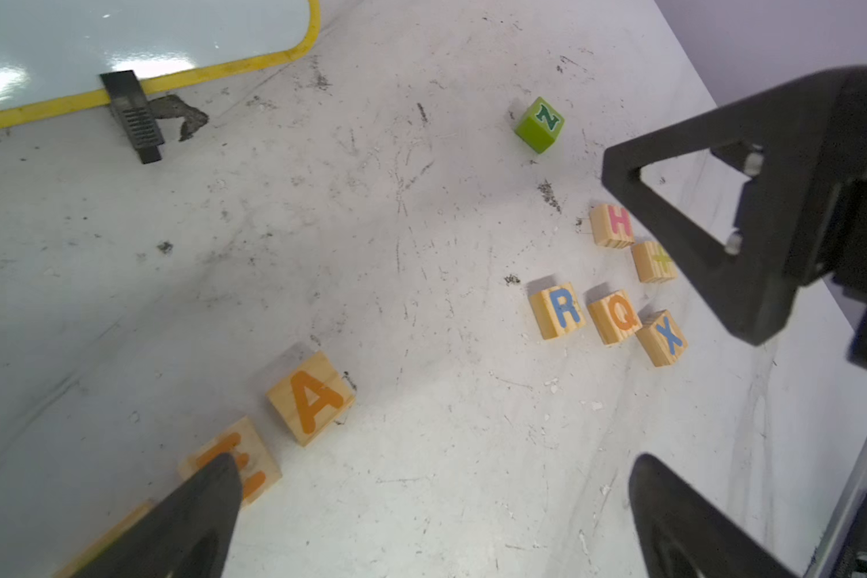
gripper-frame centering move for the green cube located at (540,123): 8.0cm to the right; 3.8cm up
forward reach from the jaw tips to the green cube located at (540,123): 25.9cm
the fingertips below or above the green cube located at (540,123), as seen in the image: below
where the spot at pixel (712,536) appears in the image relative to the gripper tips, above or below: below
